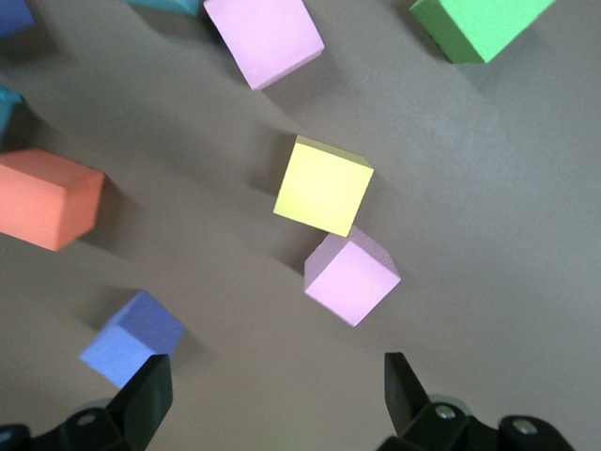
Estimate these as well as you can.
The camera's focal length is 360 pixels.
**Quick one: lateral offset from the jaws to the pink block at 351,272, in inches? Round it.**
right by 2 inches

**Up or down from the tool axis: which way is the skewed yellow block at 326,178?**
up

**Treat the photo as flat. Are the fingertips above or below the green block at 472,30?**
below

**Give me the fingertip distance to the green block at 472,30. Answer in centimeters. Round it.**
25 centimeters

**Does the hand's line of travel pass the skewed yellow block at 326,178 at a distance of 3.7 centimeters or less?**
no

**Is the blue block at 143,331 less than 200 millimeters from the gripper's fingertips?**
no

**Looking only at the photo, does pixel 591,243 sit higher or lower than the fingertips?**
higher

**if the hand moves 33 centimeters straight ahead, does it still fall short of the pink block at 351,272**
no

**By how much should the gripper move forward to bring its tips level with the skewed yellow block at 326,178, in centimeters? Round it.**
13 centimeters

